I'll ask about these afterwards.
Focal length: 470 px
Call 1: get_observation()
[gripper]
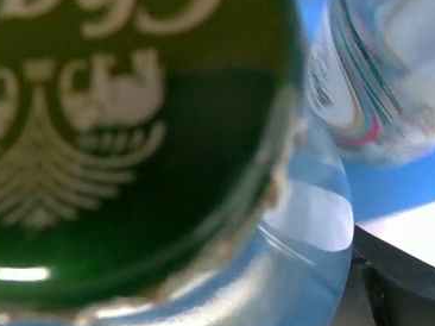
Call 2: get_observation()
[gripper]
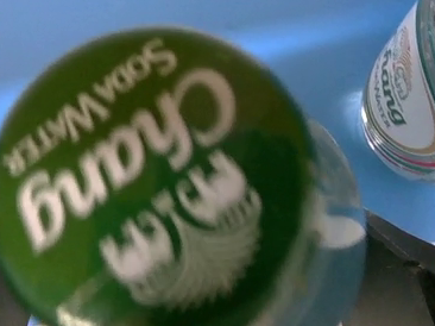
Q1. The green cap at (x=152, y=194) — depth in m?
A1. 0.062 meters.

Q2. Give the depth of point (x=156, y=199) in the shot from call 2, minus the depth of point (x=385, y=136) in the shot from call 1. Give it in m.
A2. -0.096 meters.

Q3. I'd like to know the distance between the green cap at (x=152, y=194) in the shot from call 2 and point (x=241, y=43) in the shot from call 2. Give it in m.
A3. 0.165 meters.

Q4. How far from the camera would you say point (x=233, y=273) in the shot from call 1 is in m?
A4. 0.069 meters.

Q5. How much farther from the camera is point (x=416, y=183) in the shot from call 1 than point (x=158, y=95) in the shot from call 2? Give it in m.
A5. 0.147 meters.

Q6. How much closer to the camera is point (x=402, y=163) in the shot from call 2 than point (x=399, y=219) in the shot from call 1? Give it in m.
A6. 0.039 meters.

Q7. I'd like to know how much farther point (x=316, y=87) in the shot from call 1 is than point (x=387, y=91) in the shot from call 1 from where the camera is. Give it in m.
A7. 0.039 meters.

